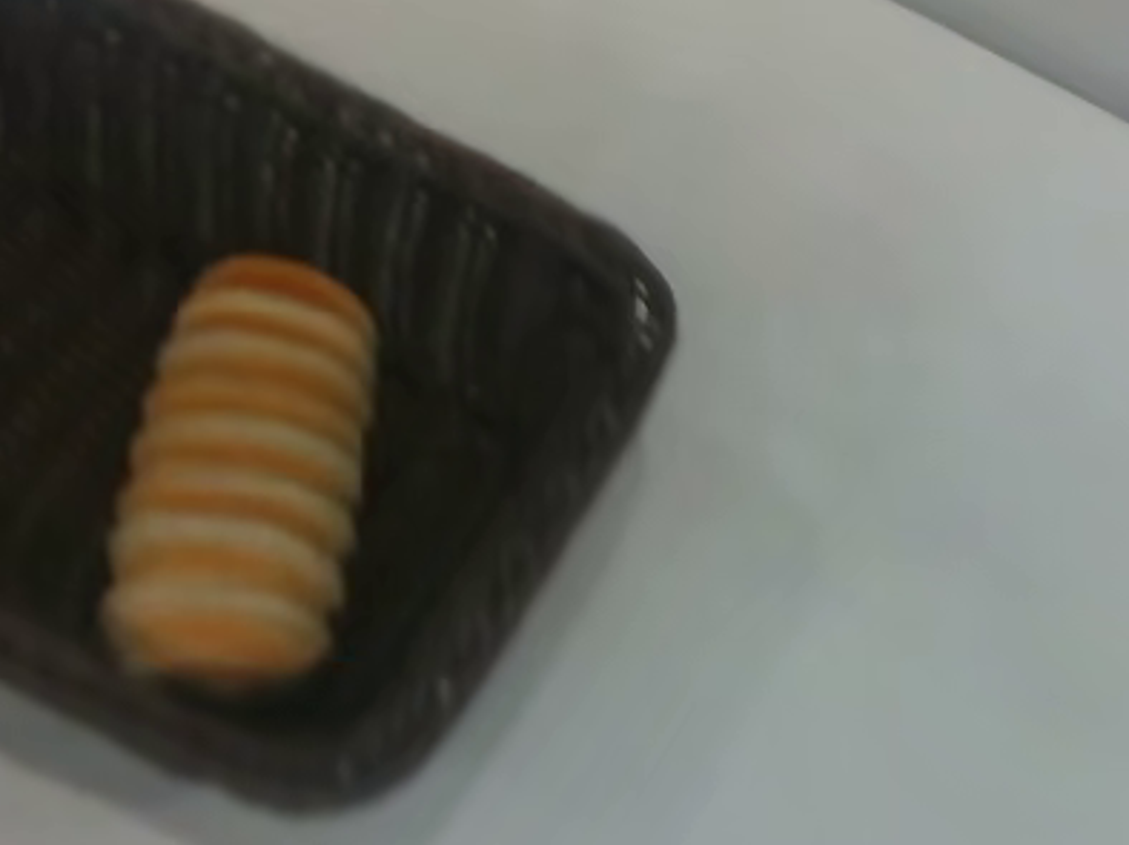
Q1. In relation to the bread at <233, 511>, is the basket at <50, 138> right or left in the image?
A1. Left.

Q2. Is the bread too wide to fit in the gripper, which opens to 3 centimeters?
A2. Yes.

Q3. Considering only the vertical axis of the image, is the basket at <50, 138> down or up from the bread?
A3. Up.

